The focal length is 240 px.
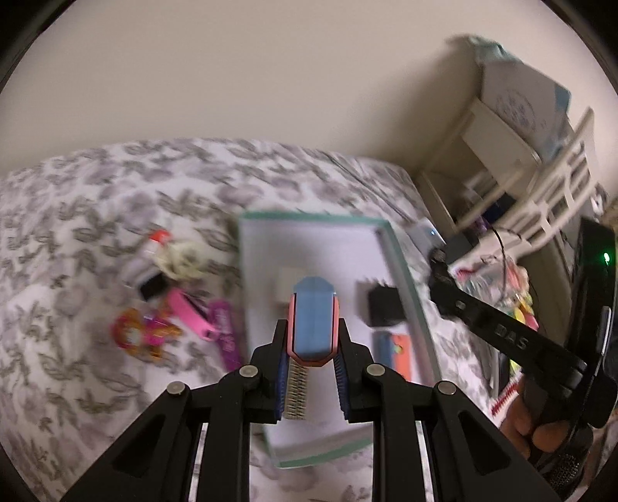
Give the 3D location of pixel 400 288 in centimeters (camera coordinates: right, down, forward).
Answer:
(13.8, 3.5, 33.6)

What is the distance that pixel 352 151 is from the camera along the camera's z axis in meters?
0.498

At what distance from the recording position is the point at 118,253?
23.2cm

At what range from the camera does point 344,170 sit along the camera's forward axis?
0.445 metres

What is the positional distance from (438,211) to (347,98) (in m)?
0.344

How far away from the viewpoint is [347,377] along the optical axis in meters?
0.078

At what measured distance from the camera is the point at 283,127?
0.414 metres

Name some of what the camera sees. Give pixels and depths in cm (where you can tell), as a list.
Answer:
- shelving [521, 162]
- black charger [382, 304]: 28.0 cm
- blue-and-coral block [314, 320]: 9.9 cm

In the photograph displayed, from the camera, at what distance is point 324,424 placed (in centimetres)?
21.7

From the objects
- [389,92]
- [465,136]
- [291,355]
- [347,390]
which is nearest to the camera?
[347,390]

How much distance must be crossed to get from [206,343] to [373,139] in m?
0.520

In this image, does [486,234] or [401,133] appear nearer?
[486,234]

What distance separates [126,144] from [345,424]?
0.581 meters

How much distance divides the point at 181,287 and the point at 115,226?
0.141 metres

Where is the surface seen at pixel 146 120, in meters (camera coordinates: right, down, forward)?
(-0.307, -0.275, 0.310)

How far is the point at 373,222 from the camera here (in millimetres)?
361

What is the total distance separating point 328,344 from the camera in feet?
0.311

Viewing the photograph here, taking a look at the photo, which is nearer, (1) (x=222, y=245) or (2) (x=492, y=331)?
(2) (x=492, y=331)
